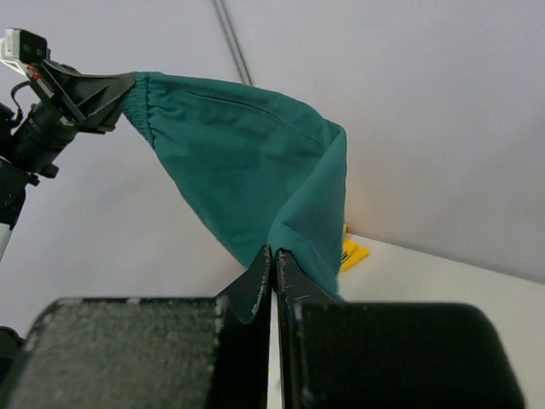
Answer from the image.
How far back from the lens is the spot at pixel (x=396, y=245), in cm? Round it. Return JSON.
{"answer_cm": 96}
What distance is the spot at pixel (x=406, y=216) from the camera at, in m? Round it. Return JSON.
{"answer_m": 0.89}
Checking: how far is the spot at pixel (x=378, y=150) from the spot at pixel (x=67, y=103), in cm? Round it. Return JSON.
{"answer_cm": 66}
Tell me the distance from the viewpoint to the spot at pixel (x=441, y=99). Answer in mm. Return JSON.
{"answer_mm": 650}
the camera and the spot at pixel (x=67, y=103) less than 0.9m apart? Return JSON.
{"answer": true}
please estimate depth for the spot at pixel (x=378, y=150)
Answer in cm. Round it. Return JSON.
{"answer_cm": 83}
